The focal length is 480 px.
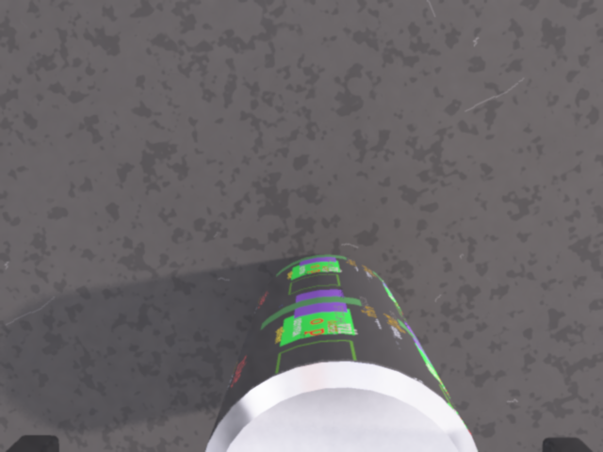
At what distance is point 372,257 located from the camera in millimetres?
223

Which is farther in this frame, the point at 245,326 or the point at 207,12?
the point at 245,326

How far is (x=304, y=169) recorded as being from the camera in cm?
21.8

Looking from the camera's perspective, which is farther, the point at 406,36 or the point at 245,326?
the point at 245,326

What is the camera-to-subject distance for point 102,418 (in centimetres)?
23.8

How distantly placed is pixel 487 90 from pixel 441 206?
0.177 ft

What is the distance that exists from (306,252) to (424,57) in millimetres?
100

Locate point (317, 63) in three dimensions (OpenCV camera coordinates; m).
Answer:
(0.007, -0.071, 0.211)

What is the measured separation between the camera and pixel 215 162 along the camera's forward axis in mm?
218

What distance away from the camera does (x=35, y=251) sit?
0.226 meters

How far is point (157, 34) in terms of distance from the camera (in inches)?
8.29

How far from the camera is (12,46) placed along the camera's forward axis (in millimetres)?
213

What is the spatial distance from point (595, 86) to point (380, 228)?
111 millimetres

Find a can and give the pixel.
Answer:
(334, 371)

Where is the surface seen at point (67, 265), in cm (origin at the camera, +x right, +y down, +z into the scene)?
(-11.0, 1.8, 22.7)

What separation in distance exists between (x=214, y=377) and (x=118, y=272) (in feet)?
0.223

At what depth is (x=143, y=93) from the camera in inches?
8.44
